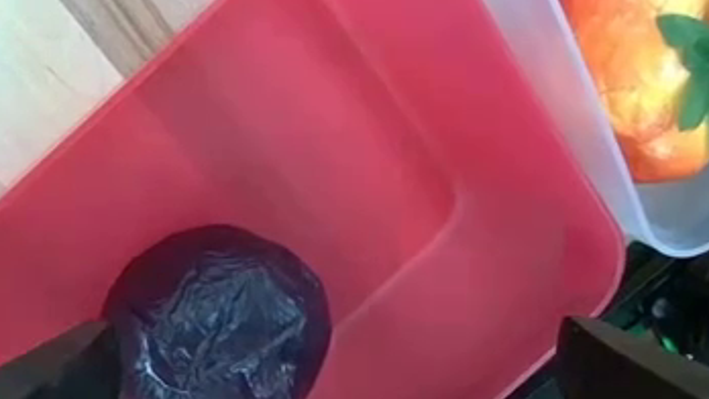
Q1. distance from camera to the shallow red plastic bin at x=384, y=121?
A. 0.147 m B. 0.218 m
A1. B. 0.218 m

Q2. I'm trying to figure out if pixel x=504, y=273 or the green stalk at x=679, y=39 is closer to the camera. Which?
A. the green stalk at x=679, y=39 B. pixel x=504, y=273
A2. A. the green stalk at x=679, y=39

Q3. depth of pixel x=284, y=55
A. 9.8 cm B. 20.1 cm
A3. B. 20.1 cm

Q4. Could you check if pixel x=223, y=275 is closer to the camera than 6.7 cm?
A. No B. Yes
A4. A. No

